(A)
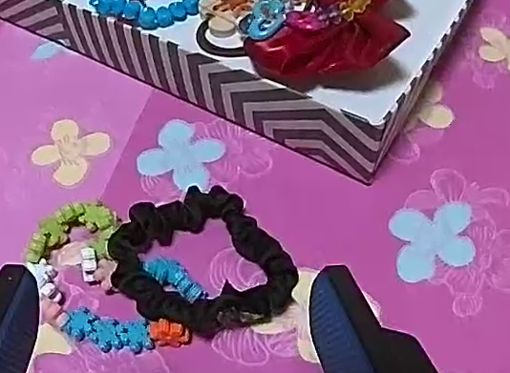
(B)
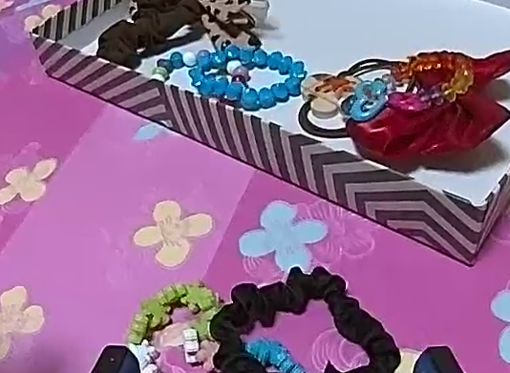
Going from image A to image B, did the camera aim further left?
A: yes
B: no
A
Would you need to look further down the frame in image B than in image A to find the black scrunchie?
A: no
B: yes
B
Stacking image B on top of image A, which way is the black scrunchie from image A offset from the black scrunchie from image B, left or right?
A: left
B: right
A
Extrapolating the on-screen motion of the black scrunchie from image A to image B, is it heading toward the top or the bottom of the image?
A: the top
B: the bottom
B
